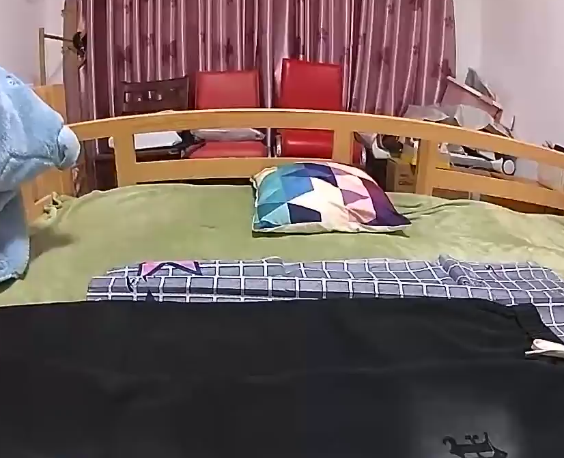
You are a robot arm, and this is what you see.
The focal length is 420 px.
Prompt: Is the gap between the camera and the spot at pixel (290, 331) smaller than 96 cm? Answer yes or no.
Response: Yes.

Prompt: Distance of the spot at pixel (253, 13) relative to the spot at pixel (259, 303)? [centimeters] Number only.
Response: 226.7

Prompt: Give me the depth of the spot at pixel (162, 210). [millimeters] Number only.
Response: 1095

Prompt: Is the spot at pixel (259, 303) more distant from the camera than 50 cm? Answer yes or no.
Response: Yes.

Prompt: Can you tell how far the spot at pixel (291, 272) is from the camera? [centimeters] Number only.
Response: 76.6

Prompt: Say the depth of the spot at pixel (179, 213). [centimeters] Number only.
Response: 108.1

